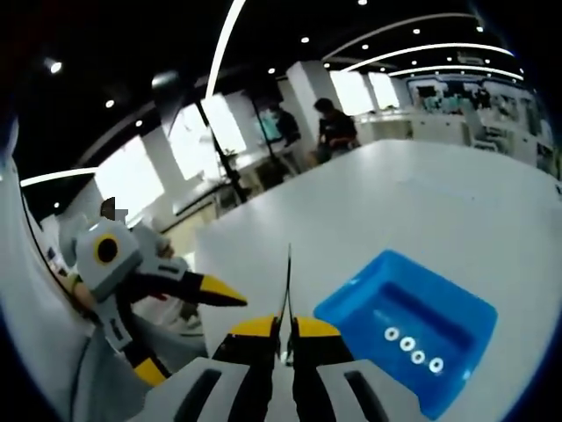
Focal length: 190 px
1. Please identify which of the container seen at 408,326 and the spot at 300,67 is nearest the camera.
the container seen at 408,326
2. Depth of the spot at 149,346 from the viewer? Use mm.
163 mm
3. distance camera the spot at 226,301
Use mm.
163 mm
